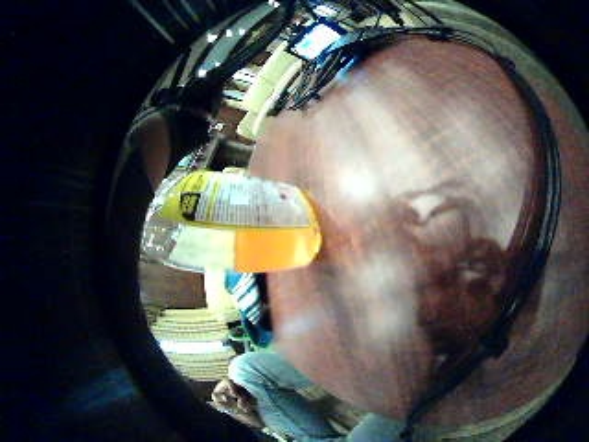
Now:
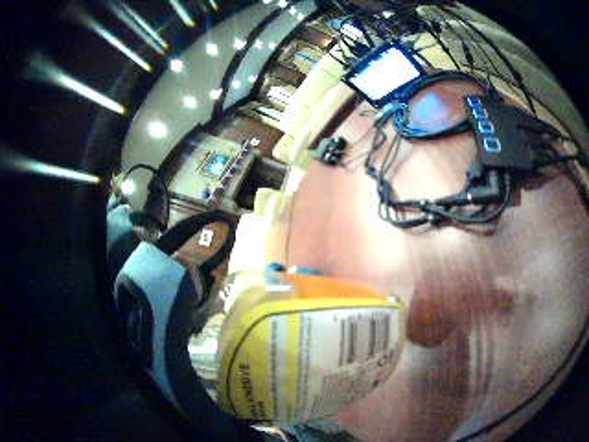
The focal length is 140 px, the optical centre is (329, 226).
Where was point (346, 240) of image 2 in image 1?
[279, 148]
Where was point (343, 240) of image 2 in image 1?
[277, 150]
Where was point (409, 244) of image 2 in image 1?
[307, 117]
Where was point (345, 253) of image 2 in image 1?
[277, 157]
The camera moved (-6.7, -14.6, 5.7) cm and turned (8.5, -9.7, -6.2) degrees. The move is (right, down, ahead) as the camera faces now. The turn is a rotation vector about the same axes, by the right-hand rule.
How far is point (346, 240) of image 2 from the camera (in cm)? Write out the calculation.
Match in image 1: (279, 148)
Lens distortion: too large to triangulate
Depth by eye ≈ 22.1 cm
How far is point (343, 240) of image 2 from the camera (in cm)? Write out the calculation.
Match in image 1: (277, 150)
Lens distortion: too large to triangulate
Depth by eye ≈ 22.9 cm
